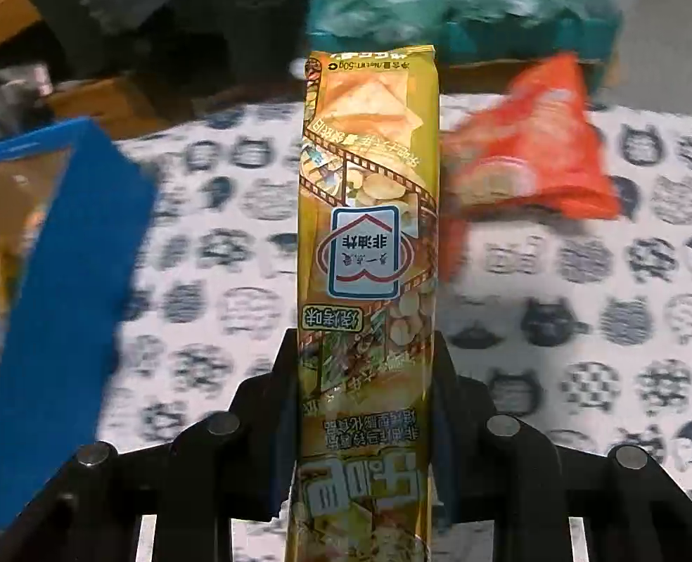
Along the camera's viewing axis, the long yellow snack pack @ (367, 274) is 10.4 cm out.
The straight-line distance between the orange snack bag @ (521, 155) and the cat-print cloth @ (629, 274) is 12.6 cm.
Comparing the orange snack bag @ (521, 155) and the cat-print cloth @ (629, 274), the more distant object is the cat-print cloth.
